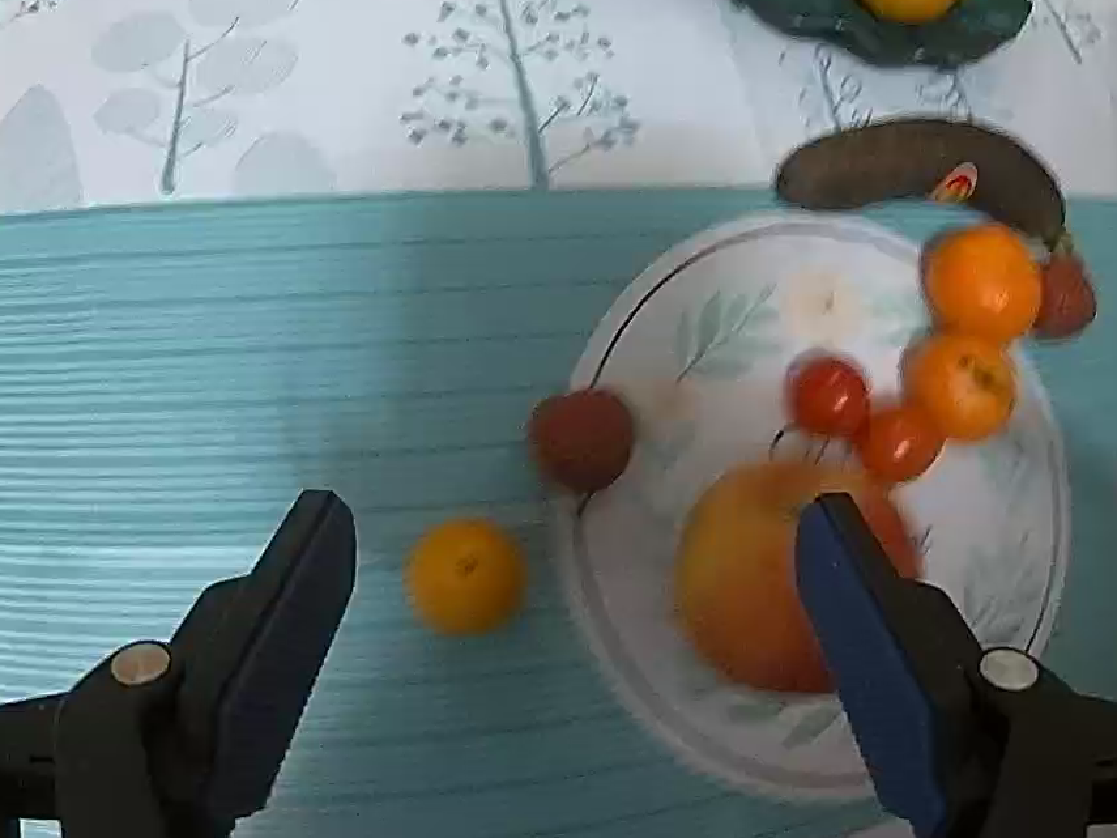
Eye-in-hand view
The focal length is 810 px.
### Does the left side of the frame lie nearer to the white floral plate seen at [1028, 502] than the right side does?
no

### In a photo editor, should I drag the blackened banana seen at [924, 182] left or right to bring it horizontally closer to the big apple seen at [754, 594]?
left

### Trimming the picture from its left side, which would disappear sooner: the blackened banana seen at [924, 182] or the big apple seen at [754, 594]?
the big apple

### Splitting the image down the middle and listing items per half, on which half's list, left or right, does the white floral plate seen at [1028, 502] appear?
right

